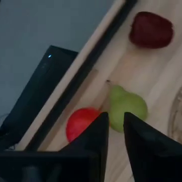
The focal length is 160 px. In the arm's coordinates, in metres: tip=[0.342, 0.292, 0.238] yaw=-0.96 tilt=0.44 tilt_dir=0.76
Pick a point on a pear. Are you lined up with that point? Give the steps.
Pear: at (127, 107)
Going straight down, the gripper lands at: (117, 112)
Gap right in the picture ≈ 0.017 m
Gap up in the picture ≈ 0.008 m
Picture right, in the arm's axes = (cos(yaw), sin(yaw)) = (cos(-0.96), sin(-0.96)) = (0.574, -0.819)
Picture up, in the arm's axes = (-sin(yaw), cos(yaw)) = (0.819, 0.574)
Move = gap right × picture right + gap up × picture up = 0.017 × (0.574, -0.819) + 0.008 × (0.819, 0.574) = (0.016, -0.009) m
New position = tip + move = (0.342, 0.292) + (0.016, -0.009) = (0.358, 0.283) m
Distance to move = √(0.016² + (-0.009)²) = 0.018 m
Lined up (within 0.02 m)? 0.018 < 0.02, so yes
